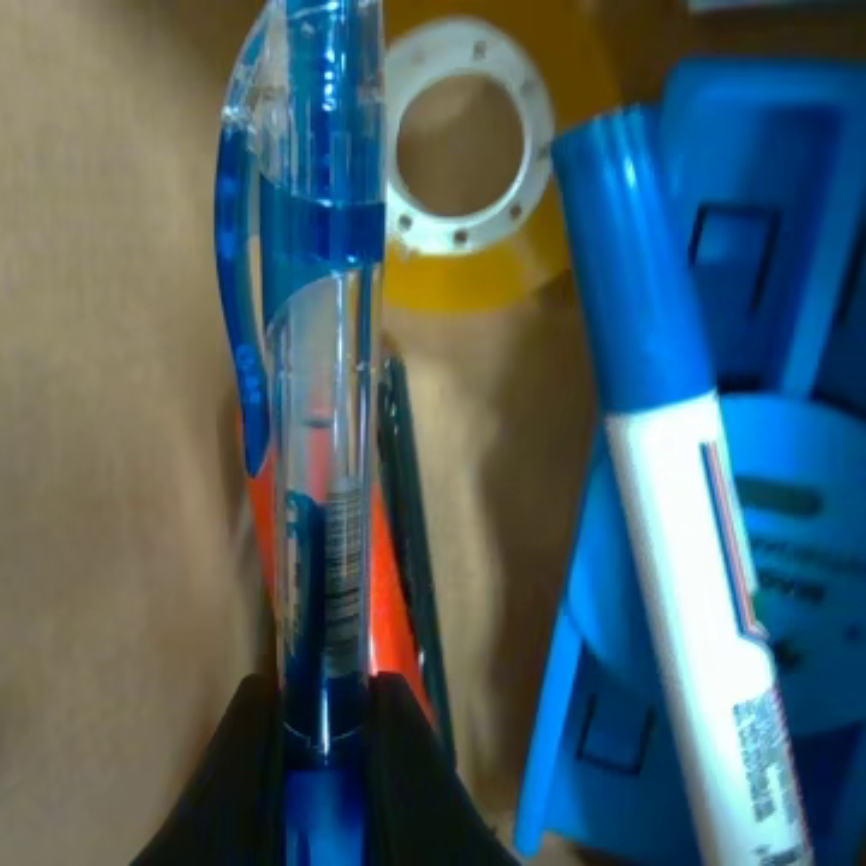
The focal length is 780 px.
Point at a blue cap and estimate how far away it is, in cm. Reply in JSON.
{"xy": [629, 263], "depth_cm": 10.3}
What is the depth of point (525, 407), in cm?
15.3
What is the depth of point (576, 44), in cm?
11.9
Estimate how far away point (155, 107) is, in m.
0.108
